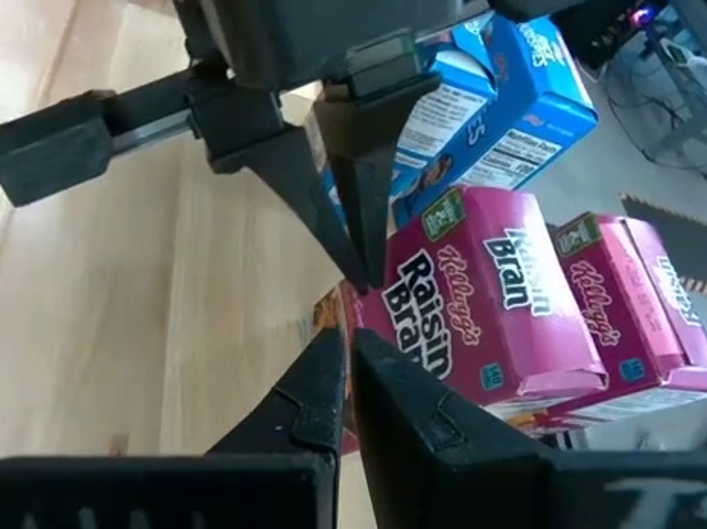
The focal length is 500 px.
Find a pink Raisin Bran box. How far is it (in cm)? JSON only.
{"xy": [651, 339], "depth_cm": 17.3}
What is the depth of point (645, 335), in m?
0.175
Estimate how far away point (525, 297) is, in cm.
15.0
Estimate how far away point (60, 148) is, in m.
0.130
